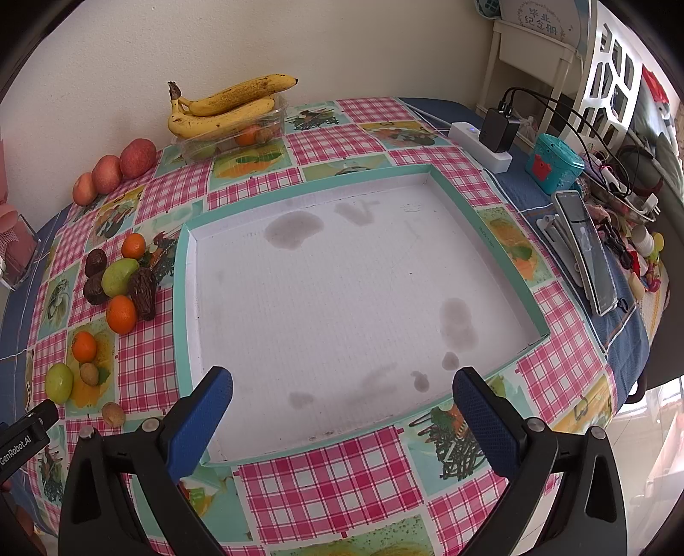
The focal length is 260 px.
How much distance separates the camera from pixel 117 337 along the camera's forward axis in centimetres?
19.4

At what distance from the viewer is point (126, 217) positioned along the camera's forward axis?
0.893 feet

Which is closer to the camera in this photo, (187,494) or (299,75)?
(187,494)

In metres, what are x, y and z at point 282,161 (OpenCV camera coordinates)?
(-0.075, -0.171, 0.300)

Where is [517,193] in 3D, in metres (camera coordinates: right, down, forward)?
(0.247, -0.140, 0.286)

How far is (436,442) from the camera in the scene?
157 millimetres

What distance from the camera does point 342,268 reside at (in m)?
0.225

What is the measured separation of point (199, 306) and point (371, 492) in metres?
0.203

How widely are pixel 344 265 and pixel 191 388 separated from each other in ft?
0.523

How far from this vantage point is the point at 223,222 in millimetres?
241

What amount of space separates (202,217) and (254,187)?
0.079 m

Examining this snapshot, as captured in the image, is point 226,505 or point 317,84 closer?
point 226,505

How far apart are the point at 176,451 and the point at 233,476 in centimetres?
12.6

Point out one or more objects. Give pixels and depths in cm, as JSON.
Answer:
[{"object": "empty tray", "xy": [184, 308], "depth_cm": 18.9}]

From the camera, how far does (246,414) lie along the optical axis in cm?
16.7

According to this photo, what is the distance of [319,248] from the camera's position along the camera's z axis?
0.775 feet

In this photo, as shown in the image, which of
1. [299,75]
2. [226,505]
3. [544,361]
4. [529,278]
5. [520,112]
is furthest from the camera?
[520,112]

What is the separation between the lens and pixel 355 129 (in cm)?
35.5
